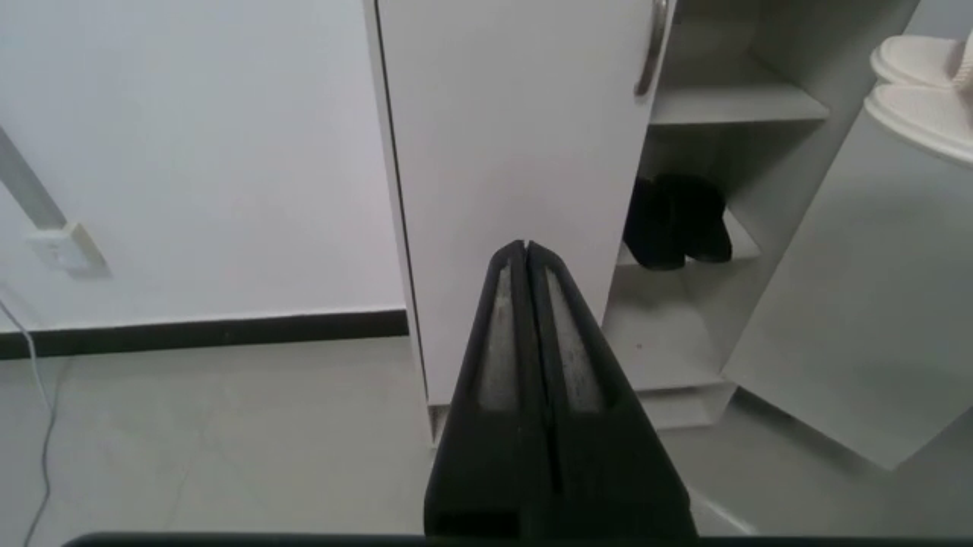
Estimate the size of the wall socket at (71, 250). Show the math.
Physical size ≈ 7.9 cm
Endpoints: (39, 258), (94, 245)
Size in the image = √((94 - 39)² + (258 - 245)²) = 57 px
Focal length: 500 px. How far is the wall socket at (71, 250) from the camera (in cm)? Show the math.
Distance = focal length · physical size / size in the image = 500 · 7.9 / 57 = 69.3 cm
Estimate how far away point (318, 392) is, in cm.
81.8
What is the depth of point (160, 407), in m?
0.797
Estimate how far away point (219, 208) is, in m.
0.705
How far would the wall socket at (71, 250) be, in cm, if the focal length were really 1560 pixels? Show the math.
Distance = focal length · physical size / size in the image = 1560 · 7.9 / 57 = 216.2 cm
